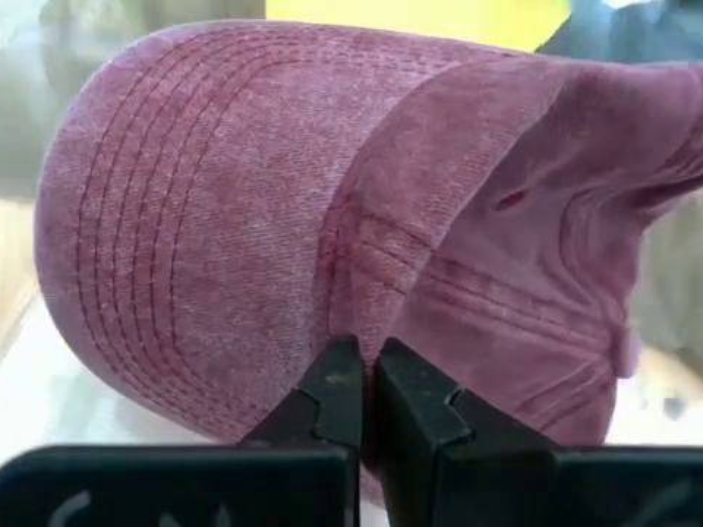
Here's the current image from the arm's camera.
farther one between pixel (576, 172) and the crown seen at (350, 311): pixel (576, 172)
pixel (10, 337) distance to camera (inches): 7.5
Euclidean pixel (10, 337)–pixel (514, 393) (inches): 7.9
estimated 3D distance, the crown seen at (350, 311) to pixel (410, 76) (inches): 2.2
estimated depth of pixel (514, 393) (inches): 5.6
